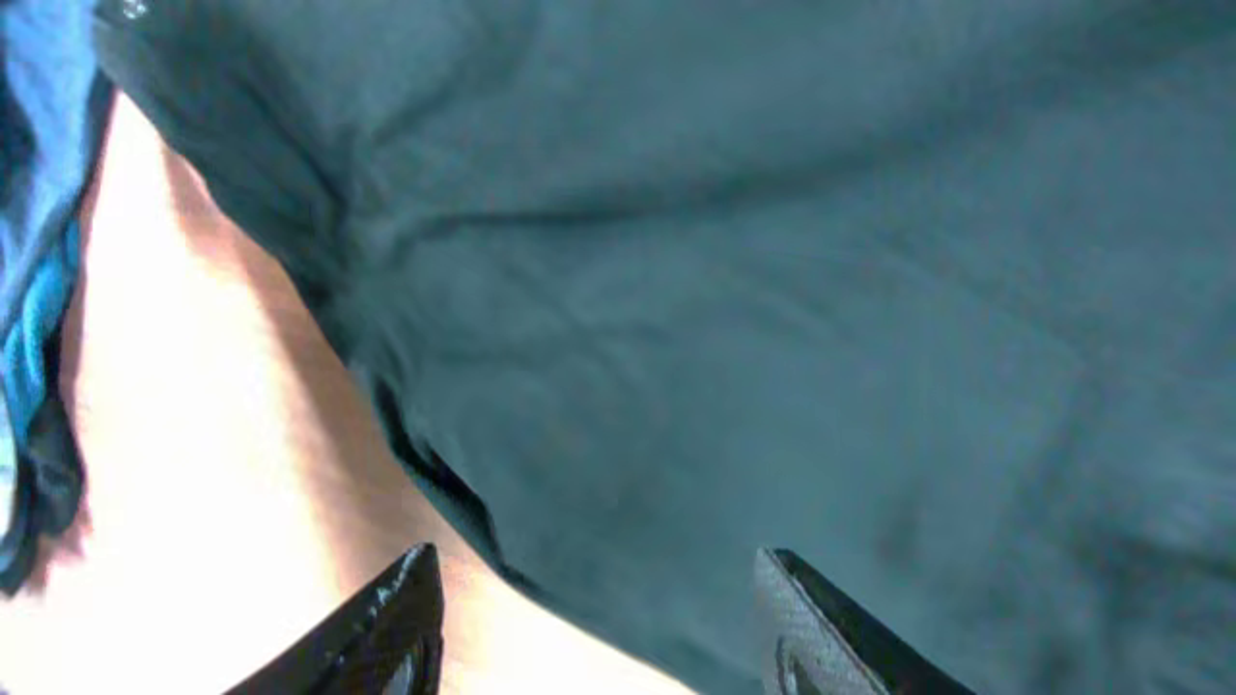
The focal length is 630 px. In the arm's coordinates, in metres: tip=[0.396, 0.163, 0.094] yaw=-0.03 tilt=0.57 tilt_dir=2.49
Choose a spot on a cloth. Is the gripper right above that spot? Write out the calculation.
Cloth: pixel (761, 273)
Spot straight below the gripper: (776, 430)
Error right in the picture ≈ -0.006 m
Error up in the picture ≈ 0.047 m
Picture right, in the arm's axes = (cos(yaw), sin(yaw)) = (cos(-0.03), sin(-0.03)) = (1.000, -0.030)
Picture up, in the arm's axes = (-sin(yaw), cos(yaw)) = (0.030, 1.000)
Move = error right * picture right + error up * picture up = -0.006 * (1.000, -0.030) + 0.047 * (0.030, 1.000) = (-0.005, 0.047) m
Goal = tip + move = (0.396, 0.163) + (-0.005, 0.047) = (0.391, 0.210) m
Length of the move = sqrt((-0.005)^2 + 0.047^2) = 0.047 m
Lined up (within 0.02 m)? 0.047 >= 0.02, so no
